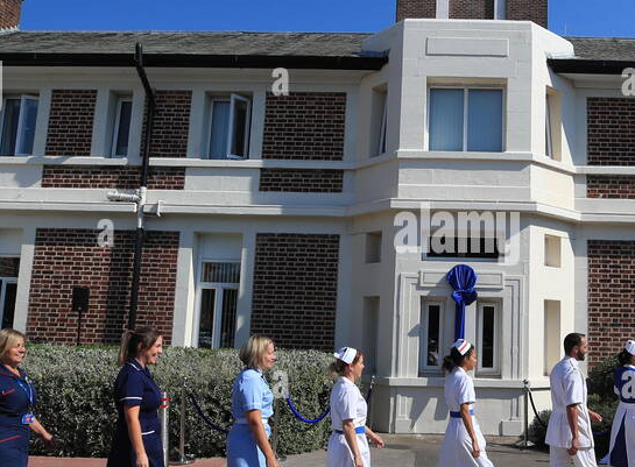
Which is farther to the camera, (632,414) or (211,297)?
(211,297)

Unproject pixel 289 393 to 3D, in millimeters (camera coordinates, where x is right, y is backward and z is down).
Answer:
(-380, -10779, 2468)

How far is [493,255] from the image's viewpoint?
42.3ft

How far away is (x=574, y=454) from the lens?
6.19 meters

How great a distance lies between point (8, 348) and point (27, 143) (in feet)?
40.0

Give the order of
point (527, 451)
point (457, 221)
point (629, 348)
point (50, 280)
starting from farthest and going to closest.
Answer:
point (50, 280)
point (457, 221)
point (527, 451)
point (629, 348)

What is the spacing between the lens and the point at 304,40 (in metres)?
18.2

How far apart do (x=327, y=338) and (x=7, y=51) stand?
9447mm

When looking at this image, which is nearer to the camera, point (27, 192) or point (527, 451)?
point (527, 451)

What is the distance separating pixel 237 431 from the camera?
550cm

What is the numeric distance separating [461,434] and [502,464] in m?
4.04

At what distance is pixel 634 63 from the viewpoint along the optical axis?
1366 cm

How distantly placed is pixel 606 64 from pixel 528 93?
1.86m

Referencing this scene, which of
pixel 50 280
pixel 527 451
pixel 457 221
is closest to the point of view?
pixel 527 451

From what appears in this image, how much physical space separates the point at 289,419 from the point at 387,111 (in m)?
6.91

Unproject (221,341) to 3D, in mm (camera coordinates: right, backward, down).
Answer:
(-1866, -14817, 2265)

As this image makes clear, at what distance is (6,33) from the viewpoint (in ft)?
65.8

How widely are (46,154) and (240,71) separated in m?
4.55

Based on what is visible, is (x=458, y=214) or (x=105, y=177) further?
(x=105, y=177)

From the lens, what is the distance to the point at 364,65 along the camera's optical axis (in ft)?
48.6

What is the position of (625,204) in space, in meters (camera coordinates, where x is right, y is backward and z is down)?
(6.38, -13.52, -0.64)

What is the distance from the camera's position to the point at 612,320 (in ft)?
43.1

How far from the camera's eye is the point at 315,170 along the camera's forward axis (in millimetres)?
14943
